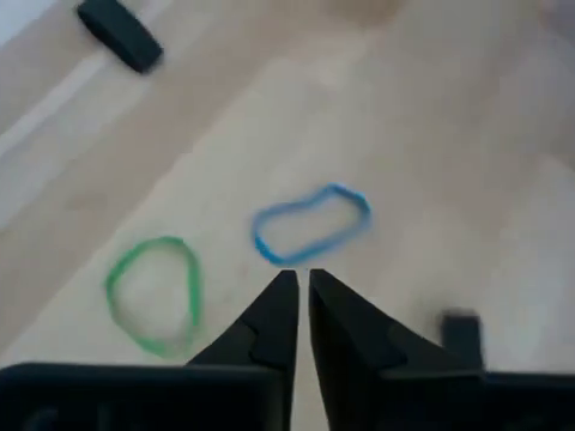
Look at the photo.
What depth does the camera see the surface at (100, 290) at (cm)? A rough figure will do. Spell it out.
twenty centimetres
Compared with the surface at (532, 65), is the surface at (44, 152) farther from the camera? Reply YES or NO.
NO
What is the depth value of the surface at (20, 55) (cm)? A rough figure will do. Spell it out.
twenty-four centimetres
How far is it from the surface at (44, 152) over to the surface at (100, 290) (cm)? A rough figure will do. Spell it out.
nine centimetres
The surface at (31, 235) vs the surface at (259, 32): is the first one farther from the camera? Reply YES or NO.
NO
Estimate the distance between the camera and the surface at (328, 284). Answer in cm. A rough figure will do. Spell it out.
nine centimetres
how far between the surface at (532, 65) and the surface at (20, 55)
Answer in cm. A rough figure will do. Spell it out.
thirty-six centimetres
